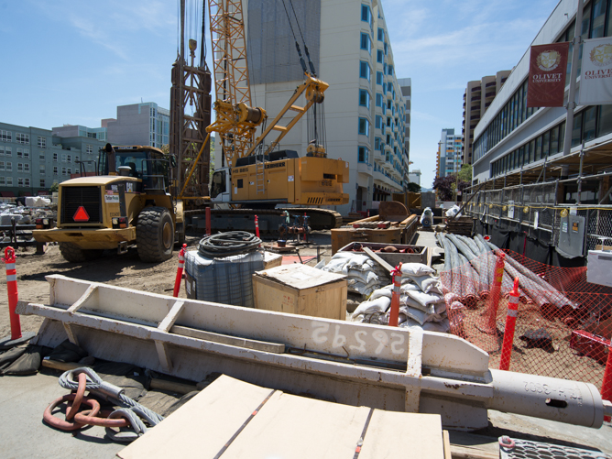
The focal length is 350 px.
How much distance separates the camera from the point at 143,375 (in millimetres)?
3383

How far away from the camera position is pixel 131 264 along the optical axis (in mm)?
9014

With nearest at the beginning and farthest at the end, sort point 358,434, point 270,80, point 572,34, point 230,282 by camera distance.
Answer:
point 358,434, point 230,282, point 572,34, point 270,80

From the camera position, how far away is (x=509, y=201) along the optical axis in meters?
11.3

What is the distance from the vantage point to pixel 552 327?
5.07 metres

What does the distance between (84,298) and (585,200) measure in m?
16.6

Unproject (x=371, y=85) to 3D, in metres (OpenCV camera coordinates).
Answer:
(6.37, -14.10, 34.24)

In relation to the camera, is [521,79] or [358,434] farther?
[521,79]

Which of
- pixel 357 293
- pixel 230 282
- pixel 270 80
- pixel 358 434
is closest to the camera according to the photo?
pixel 358 434

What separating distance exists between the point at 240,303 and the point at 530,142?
2329 centimetres

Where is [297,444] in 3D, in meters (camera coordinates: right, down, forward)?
(-0.05, 1.26, 2.04)

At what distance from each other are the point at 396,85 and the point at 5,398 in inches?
2206

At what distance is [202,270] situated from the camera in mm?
4536

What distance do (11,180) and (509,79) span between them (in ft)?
224

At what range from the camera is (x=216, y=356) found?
319 cm

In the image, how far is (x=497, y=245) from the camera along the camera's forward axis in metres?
11.8

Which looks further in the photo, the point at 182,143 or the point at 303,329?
the point at 182,143

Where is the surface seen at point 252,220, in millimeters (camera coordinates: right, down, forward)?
(-2432, -418, 15564)

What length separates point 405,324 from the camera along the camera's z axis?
471 centimetres

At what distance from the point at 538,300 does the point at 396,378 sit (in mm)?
4179

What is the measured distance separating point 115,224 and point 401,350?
7.38m

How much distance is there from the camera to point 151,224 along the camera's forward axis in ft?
28.0
